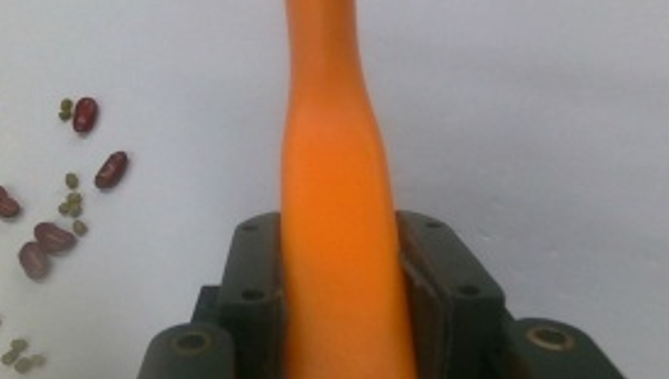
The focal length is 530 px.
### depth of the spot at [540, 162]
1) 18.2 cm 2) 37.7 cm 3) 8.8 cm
1

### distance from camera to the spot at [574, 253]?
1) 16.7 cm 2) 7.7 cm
1

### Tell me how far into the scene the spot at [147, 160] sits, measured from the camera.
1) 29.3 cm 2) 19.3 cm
2

